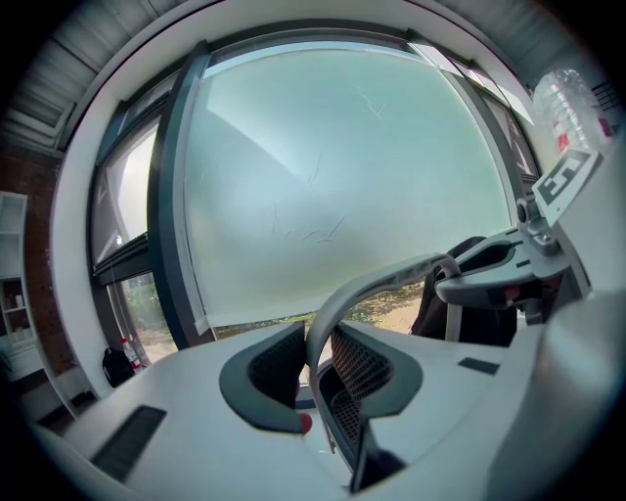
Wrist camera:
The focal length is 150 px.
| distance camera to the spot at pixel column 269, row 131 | 42.1 cm |
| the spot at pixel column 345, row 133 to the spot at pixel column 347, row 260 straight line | 43.3 cm |
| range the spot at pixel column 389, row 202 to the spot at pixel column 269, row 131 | 47.5 cm |
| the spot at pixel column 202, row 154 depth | 42.0 cm |
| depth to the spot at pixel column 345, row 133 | 42.5 cm |
